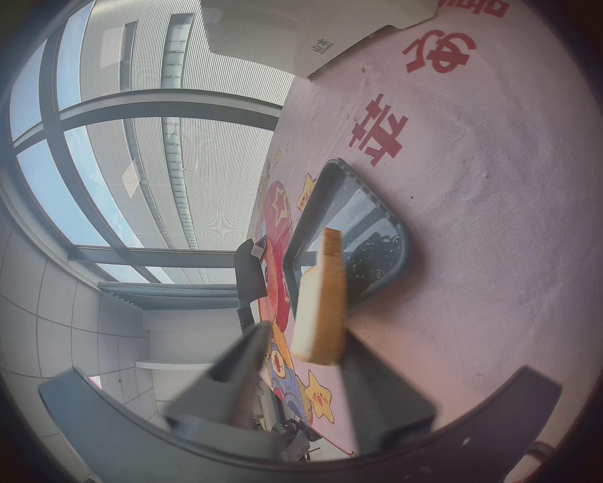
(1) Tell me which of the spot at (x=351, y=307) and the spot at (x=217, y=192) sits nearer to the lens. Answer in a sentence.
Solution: From the camera's viewpoint, the closer of the spot at (x=351, y=307) and the spot at (x=217, y=192) is the spot at (x=351, y=307).
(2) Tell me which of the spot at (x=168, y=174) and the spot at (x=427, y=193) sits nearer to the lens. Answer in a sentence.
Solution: From the camera's viewpoint, the closer of the spot at (x=168, y=174) and the spot at (x=427, y=193) is the spot at (x=427, y=193).
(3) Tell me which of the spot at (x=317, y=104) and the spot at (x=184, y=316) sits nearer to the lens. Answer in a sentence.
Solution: From the camera's viewpoint, the closer of the spot at (x=317, y=104) and the spot at (x=184, y=316) is the spot at (x=317, y=104).
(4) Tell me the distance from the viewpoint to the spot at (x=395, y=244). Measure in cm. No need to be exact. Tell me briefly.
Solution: The spot at (x=395, y=244) sits 8 cm from the camera.
